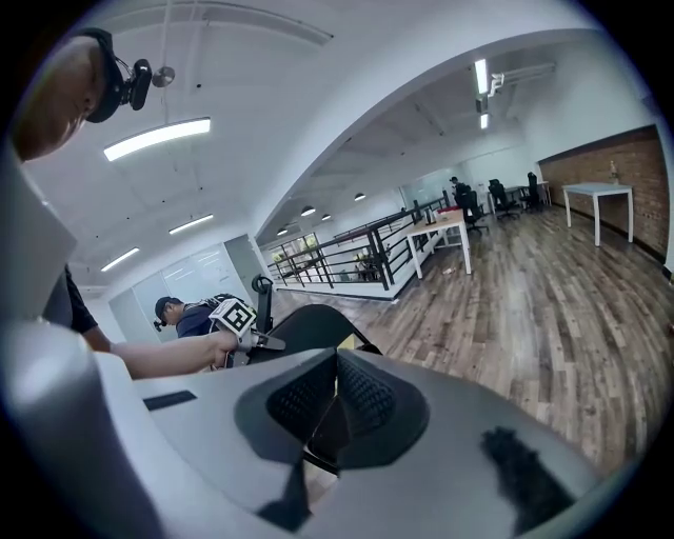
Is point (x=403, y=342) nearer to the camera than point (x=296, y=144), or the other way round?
point (x=403, y=342)
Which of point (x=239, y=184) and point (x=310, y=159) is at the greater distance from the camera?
point (x=239, y=184)
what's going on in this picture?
a fisheye view from a gripper in a bright open office with wood-look flooring, where a person leans in close on the left holding a device with a black and white square marker, and someone in a dark cap is behind them.
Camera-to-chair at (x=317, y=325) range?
0.51 m
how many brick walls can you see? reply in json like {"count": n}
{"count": 1}
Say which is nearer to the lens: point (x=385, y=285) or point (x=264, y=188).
point (x=385, y=285)
